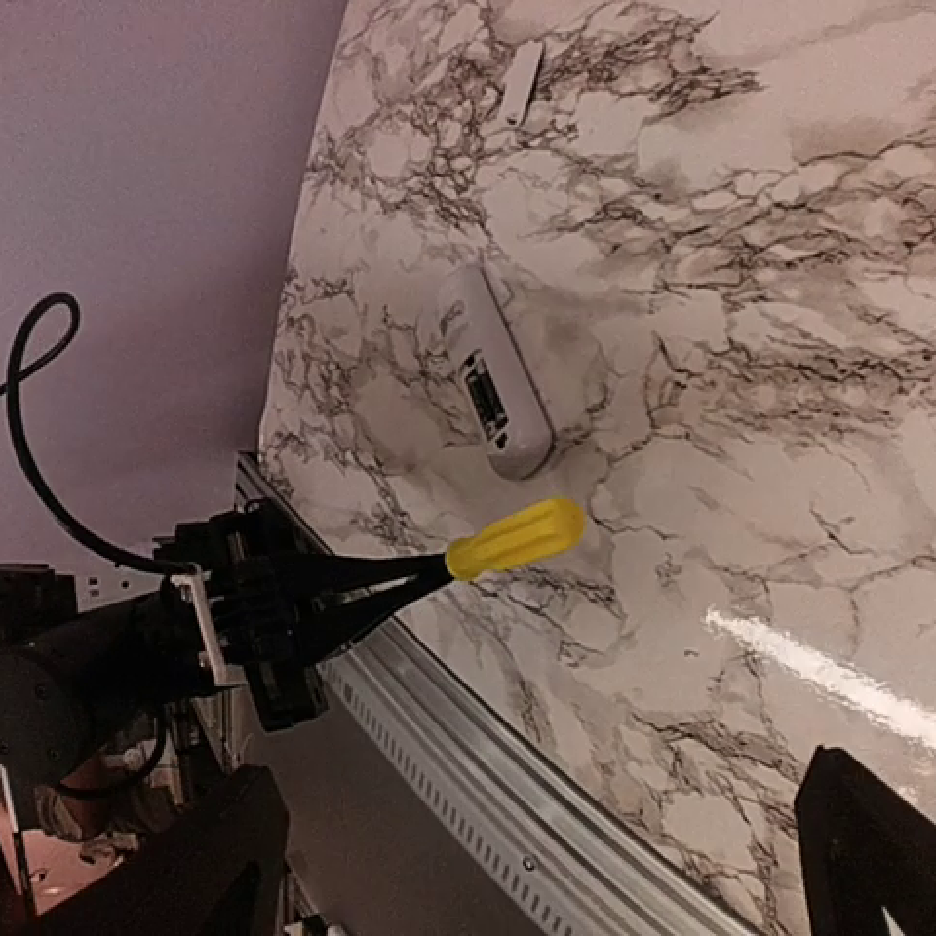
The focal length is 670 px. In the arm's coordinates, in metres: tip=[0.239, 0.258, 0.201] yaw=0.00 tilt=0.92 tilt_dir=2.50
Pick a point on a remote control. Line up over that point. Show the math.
Remote control: pixel (492, 371)
Spot straight below the gripper: (904, 605)
Offset right in the picture ≈ -0.225 m
Offset up in the picture ≈ 0.114 m
Picture right, in the arm's axes = (cos(yaw), sin(yaw)) = (cos(0.00), sin(0.00)) = (1.000, 0.000)
Picture up, in the arm's axes = (-sin(yaw), cos(yaw)) = (0.000, 1.000)
Move = offset right × picture right + offset up × picture up = -0.225 × (1.000, 0.000) + 0.114 × (0.000, 1.000) = (-0.225, 0.114) m
Goal = tip + move = (0.239, 0.258) + (-0.225, 0.114) = (0.014, 0.372) m
Length of the move = √((-0.225)² + 0.114²) = 0.252 m
Lined up before moving (within 0.02 m)? 0.252 ≥ 0.02, so no
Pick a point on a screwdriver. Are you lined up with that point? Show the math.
Screwdriver: pixel (515, 537)
Spot straight below the gripper: (904, 605)
Offset right in the picture ≈ -0.116 m
Offset up in the picture ≈ 0.029 m
Picture right, in the arm's axes = (cos(yaw), sin(yaw)) = (cos(0.00), sin(0.00)) = (1.000, 0.000)
Picture up, in the arm's axes = (-sin(yaw), cos(yaw)) = (0.000, 1.000)
Move = offset right × picture right + offset up × picture up = -0.116 × (1.000, 0.000) + 0.029 × (0.000, 1.000) = (-0.116, 0.029) m
Goal = tip + move = (0.239, 0.258) + (-0.116, 0.029) = (0.123, 0.287) m
Length of the move = √((-0.116)² + 0.029²) = 0.120 m
Lined up (within 0.02 m)? 0.120 ≥ 0.02, so no
